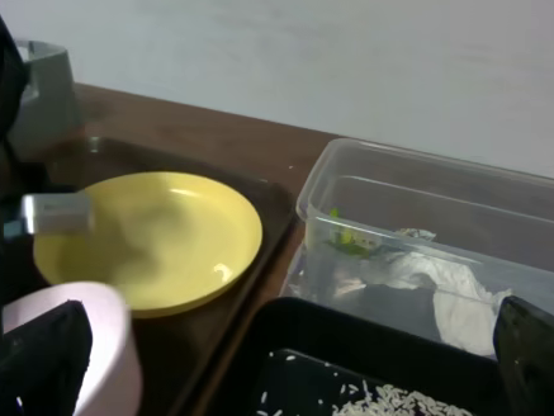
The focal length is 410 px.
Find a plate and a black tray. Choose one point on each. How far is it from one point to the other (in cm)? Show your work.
Plate: pixel (167, 246), depth ≈ 36.0 cm
Black tray: pixel (345, 351), depth ≈ 27.1 cm
Difference in the image plane ≈ 15.3 cm
Depth difference = 36.0 − 27.1 = 8.9 cm
Straight-line distance = √(difference in the image plane² + depth difference²) = √(15.3² + 8.9²) = 17.7 cm
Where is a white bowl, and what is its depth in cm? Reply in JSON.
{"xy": [112, 383], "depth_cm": 20.0}
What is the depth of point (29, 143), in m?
0.49
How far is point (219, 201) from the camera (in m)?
0.41
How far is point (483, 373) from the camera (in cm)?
24.3
